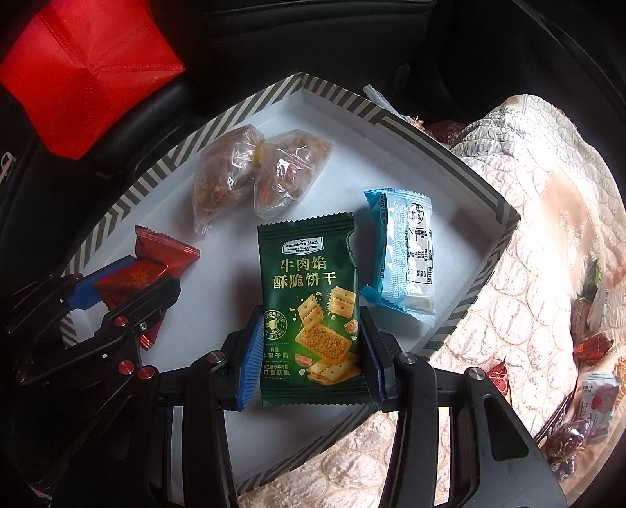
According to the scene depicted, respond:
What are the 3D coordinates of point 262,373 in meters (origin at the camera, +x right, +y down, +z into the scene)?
(-0.021, 0.054, 0.099)

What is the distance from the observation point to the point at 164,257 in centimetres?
12.5

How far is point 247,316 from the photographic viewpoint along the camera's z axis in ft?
0.468

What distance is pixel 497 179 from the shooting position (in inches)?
6.17

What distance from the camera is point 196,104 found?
0.201 metres

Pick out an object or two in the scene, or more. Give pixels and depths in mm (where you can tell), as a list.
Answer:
- dark red foil packet (164, 254): 125 mm
- quilted beige cloth (527, 242)
- red fabric bag (81, 74)
- blue-and-white packet (398, 254): 120 mm
- green cracker packet (308, 296): 109 mm

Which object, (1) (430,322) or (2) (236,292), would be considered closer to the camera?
(1) (430,322)

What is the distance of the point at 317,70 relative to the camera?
22.7 cm

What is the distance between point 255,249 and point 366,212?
0.078 m

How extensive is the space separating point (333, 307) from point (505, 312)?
0.402ft

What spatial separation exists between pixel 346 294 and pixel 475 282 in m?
0.080

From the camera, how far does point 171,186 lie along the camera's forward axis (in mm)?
181

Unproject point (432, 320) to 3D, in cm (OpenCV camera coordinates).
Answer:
(6.9, 3.7, 11.9)

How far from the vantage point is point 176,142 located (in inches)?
7.76

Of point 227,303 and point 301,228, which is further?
point 227,303

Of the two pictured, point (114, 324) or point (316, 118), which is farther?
point (316, 118)

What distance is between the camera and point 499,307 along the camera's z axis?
121mm

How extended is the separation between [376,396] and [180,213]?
0.186 metres
